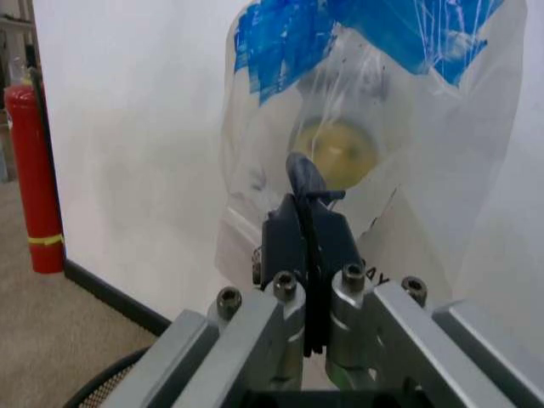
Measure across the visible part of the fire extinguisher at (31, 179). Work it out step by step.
True size ≈ 9.5 cm
Endpoints: (19, 181), (52, 176)
Size in the image = √((52 - 19)² + (181 - 176)²) = 33 px
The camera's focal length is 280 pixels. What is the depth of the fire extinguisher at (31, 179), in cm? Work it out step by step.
Distance = focal length × true size / size in the image = 280 × 9.5 / 33 = 80.6 cm
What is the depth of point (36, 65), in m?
0.77
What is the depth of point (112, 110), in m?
0.63
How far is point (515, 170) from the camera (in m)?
0.33
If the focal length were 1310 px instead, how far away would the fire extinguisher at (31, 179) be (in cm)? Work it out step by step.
Distance = focal length × true size / size in the image = 1310 × 9.5 / 33 = 377.1 cm
